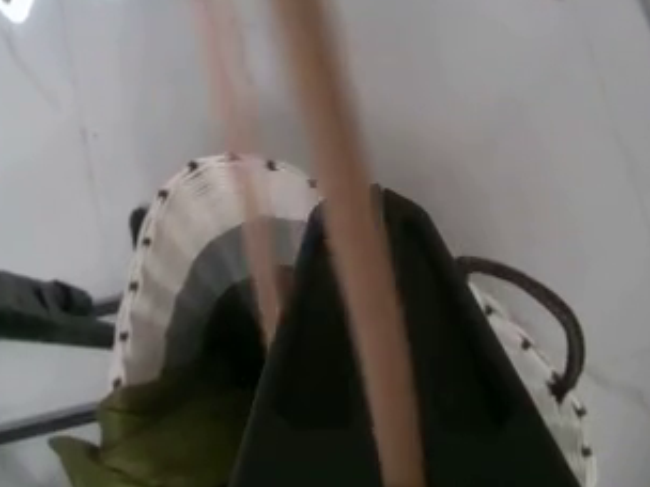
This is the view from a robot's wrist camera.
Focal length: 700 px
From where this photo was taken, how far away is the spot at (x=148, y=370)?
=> Close to 23.8in.
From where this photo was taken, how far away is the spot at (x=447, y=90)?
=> Its depth is about 42.4in.
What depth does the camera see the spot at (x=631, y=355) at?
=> Somewhere near 40.7in.
